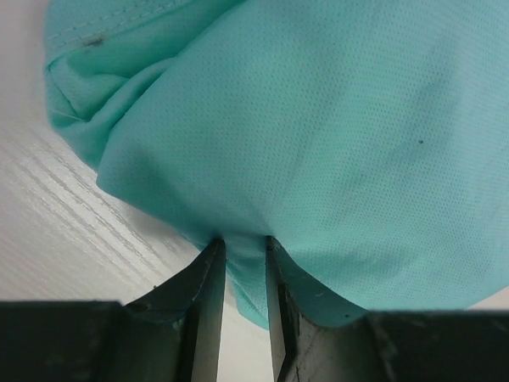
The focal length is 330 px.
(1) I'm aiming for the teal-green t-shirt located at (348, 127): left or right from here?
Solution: Right.
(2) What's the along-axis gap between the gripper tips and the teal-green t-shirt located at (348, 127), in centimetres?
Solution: 2.3 cm.
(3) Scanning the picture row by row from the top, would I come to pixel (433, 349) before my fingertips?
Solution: No.
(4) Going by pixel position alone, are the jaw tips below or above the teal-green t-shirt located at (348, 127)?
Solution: Below.
